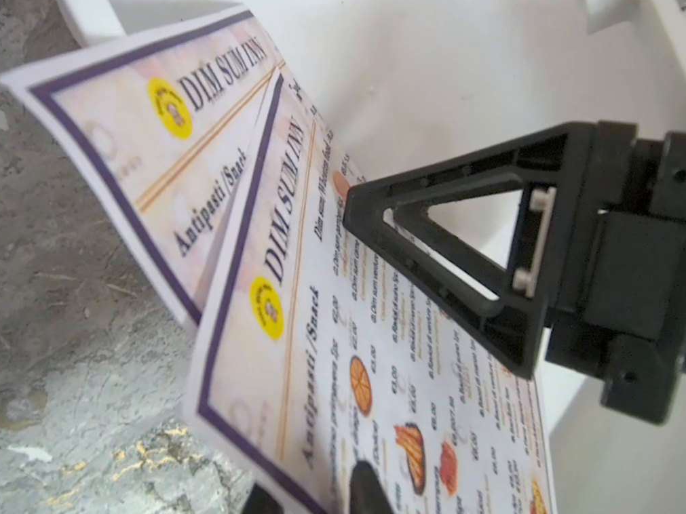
<question>To aim straight at the DIM SUM INN menu @ (338, 372), how far up or down in the gripper frame should the gripper travel? No need to be exact.</question>
<answer>Up by 7 mm</answer>
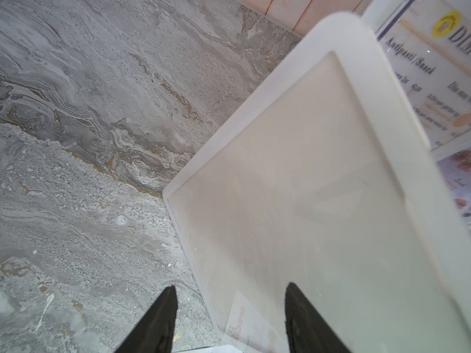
<question>To aim straight at the DIM SUM INN menu @ (454, 64), how far up or down in the gripper frame should the gripper travel? No need to be exact.</question>
<answer>Up by 94 mm</answer>
